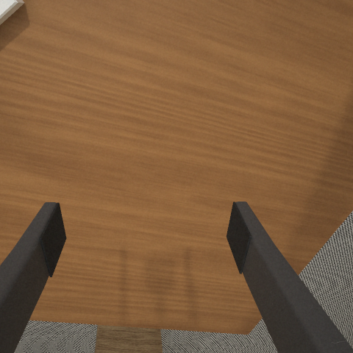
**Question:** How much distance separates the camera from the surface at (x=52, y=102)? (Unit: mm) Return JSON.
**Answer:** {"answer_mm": 268}

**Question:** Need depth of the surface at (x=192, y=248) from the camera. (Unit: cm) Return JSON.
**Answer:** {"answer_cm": 41.6}

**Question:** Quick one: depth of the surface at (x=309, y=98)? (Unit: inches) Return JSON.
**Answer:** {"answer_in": 12.2}

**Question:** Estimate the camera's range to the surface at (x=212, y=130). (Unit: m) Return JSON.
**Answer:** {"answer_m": 0.312}

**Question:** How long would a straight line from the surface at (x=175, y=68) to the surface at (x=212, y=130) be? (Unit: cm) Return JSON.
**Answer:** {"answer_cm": 8.2}

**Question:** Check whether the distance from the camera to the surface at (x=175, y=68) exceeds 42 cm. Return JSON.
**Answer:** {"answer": false}

